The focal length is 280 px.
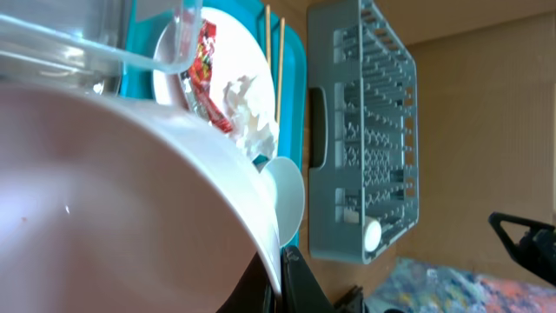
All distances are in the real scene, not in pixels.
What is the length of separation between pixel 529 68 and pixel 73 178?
3.764ft

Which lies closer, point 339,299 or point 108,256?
point 108,256

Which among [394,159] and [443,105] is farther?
[443,105]

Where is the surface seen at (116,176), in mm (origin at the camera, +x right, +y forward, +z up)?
(-71, 122, -8)

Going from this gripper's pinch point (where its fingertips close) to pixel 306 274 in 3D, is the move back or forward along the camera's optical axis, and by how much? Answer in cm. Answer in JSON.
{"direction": "back", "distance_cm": 2.5}

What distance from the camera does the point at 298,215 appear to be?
0.416 m

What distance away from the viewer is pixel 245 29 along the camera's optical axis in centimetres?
35.8

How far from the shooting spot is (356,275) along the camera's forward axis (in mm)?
717

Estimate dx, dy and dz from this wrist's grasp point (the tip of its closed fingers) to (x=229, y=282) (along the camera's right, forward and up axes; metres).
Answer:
(-0.020, 0.025, -0.020)

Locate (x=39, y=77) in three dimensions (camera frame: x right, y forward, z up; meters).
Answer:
(-0.176, 0.205, 0.059)

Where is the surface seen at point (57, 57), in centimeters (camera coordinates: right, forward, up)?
(-16.7, 21.1, 7.5)

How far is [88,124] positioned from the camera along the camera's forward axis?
10.4 cm

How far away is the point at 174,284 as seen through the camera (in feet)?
0.436

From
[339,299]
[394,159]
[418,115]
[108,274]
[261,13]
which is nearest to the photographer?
[108,274]

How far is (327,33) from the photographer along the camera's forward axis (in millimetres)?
519

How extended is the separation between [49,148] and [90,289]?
0.213ft

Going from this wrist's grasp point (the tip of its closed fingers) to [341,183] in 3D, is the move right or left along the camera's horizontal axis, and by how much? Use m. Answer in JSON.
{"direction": "right", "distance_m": 0.112}

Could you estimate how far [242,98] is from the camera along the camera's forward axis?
33.3 centimetres

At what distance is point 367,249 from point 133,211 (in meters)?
0.443

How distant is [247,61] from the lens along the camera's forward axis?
0.376 metres

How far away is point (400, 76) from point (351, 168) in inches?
16.91

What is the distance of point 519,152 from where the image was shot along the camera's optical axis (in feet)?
2.767

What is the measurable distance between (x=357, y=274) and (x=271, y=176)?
1.502ft

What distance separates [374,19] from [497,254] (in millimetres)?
798

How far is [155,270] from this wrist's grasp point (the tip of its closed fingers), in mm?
73

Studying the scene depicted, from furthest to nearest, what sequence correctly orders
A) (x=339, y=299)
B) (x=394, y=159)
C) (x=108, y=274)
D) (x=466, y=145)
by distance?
1. (x=466, y=145)
2. (x=394, y=159)
3. (x=339, y=299)
4. (x=108, y=274)
